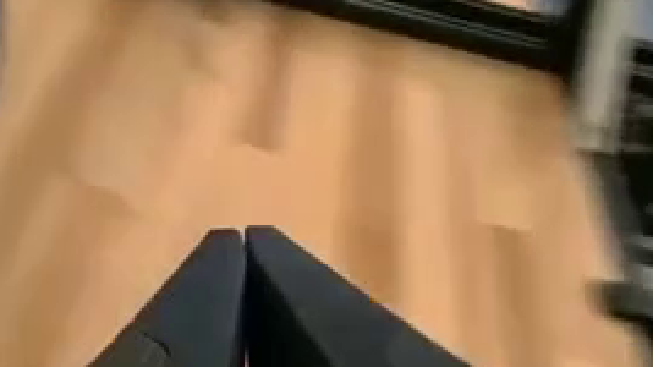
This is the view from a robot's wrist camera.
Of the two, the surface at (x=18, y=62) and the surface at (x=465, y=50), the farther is the surface at (x=465, y=50).
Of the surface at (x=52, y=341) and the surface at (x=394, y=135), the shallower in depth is the surface at (x=52, y=341).
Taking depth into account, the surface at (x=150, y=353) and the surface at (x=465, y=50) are 74 cm apart.
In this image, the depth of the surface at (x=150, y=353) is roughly 7 cm.
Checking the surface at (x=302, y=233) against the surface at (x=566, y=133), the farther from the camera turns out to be the surface at (x=566, y=133).
